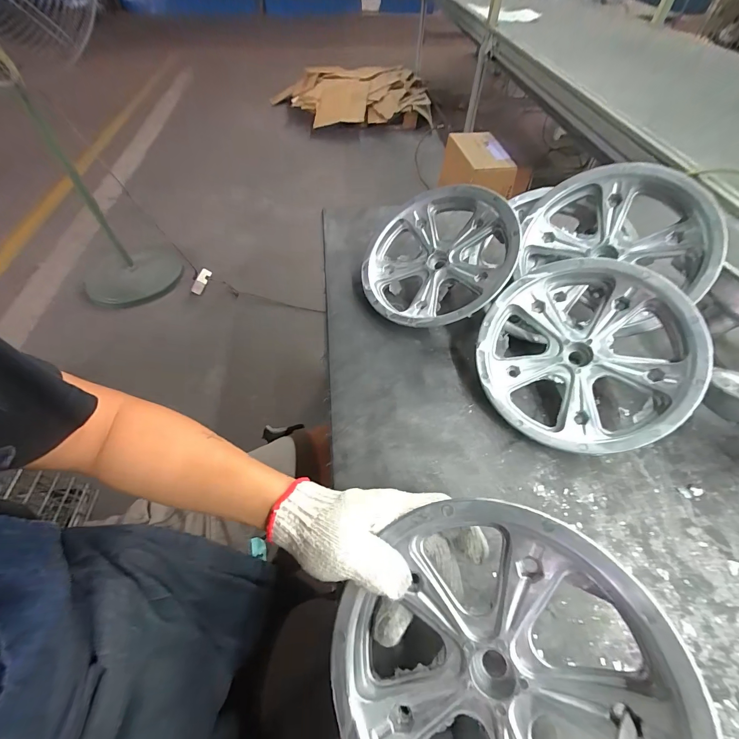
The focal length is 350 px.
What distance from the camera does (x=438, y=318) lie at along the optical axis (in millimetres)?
451

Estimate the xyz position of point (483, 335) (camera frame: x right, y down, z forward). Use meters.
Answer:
(0.138, -0.041, 0.428)

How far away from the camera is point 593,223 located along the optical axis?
0.48 metres

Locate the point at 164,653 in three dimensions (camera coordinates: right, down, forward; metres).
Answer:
(-0.197, 0.273, 0.341)

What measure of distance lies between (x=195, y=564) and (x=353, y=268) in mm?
446

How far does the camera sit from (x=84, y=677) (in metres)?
0.30

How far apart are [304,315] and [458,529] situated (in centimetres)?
142.7

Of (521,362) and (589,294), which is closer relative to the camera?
(521,362)

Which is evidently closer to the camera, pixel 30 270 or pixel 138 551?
pixel 138 551

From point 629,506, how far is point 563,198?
0.38 metres

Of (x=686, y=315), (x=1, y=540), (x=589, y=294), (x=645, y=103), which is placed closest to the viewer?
(x=1, y=540)

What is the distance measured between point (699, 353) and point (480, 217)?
0.950ft

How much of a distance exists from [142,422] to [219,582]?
0.681 feet

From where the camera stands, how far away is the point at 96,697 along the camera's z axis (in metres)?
0.29

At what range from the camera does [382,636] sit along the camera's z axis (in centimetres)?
26.0

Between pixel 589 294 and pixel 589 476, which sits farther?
pixel 589 294

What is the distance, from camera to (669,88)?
123.2cm

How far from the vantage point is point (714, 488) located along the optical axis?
1.220 feet

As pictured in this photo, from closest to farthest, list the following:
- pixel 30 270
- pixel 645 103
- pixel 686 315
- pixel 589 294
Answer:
pixel 686 315
pixel 589 294
pixel 645 103
pixel 30 270

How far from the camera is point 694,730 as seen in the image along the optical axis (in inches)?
7.29

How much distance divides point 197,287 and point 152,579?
58.14 inches

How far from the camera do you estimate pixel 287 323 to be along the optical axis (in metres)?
1.63

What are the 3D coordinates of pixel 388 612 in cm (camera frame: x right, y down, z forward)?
(1.5, 18.3, 26.7)
